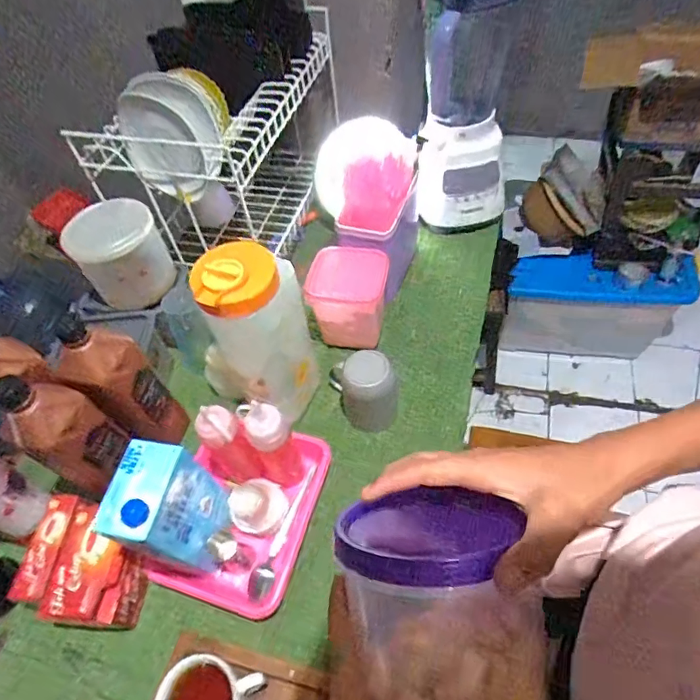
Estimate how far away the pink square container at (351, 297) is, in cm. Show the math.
Edges: (346, 246), (346, 348)
Real size: about 16.0 cm
Size in the image = 348 - 246 = 102 px
Focal length: about 480 px
Distance = focal length * real size / size in the image = 480 * 16.0 / 102 = 75.3 cm
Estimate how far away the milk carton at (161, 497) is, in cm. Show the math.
Edges: (112, 477), (230, 525)
Real size: about 13.8 cm
Size in the image = sqrt((230 - 112)^2 + (525 - 477)^2) = 127 px
Distance = focal length * real size / size in the image = 480 * 13.8 / 127 = 52.2 cm
